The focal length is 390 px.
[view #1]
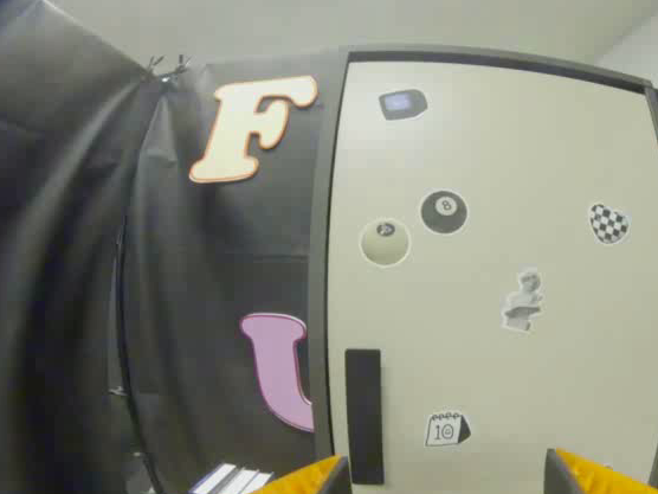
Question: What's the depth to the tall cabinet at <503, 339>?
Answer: 11.9 in.

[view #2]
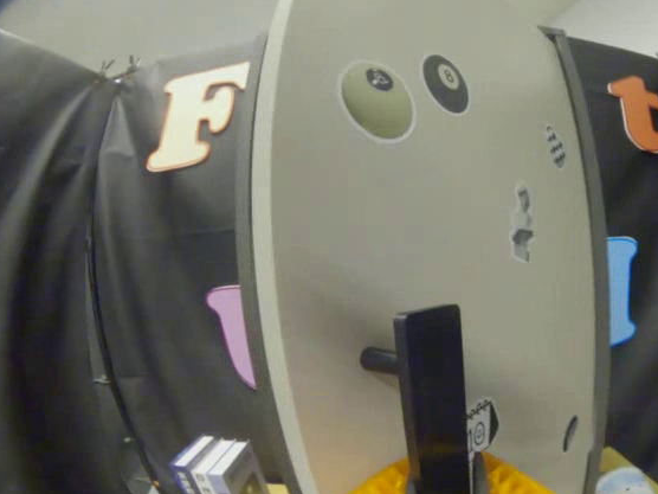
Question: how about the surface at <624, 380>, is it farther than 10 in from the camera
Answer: Yes.

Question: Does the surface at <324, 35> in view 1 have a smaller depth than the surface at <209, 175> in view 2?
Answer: No.

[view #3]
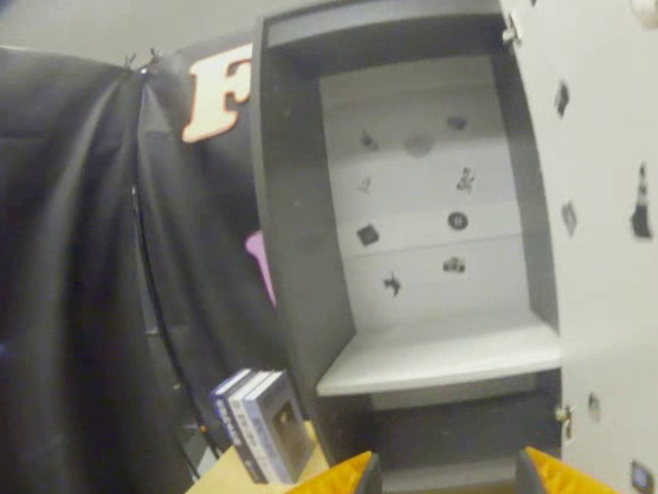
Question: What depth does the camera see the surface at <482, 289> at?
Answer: 25.6 in.

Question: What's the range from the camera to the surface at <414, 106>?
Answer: 28.0 in.

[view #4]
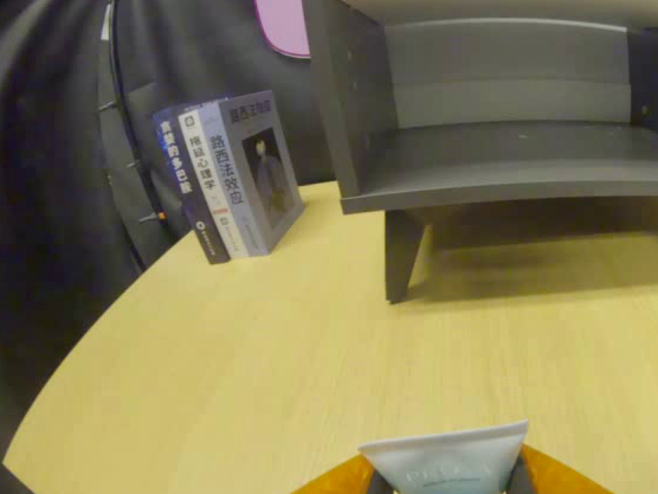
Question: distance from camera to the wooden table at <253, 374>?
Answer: 12.3 in.

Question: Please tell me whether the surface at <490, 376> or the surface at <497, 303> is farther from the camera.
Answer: The surface at <497, 303>.

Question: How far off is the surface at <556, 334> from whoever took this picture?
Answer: 9.8 in.

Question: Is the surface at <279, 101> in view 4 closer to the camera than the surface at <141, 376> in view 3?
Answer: Yes.

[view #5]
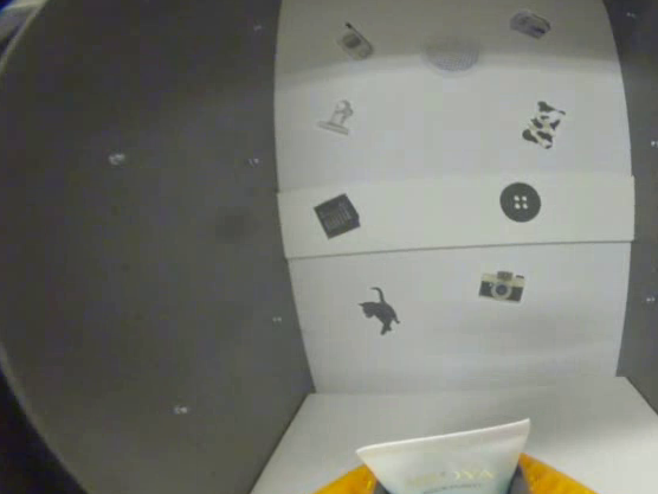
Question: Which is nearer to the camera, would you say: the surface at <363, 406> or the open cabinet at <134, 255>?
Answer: The open cabinet at <134, 255>.

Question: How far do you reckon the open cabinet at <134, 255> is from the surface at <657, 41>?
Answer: 16.6 in.

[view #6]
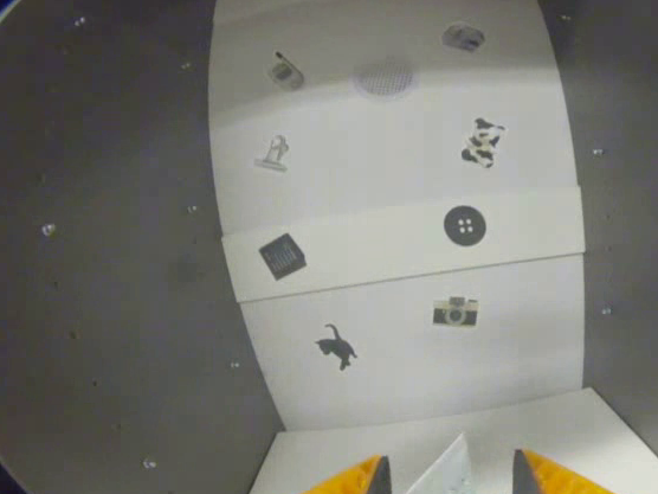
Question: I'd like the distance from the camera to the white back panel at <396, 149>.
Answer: 13.7 in.

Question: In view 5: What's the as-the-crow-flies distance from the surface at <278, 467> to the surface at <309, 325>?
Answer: 6.7 in.

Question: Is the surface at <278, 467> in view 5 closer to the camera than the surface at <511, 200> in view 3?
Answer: Yes.

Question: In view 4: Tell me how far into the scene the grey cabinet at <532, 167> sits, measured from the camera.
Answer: 10.6 in.

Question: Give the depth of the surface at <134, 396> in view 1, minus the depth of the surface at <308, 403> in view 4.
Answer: 19.7 in.

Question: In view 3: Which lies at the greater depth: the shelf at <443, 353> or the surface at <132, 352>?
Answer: The surface at <132, 352>.

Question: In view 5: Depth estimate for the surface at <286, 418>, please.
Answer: 13.1 in.

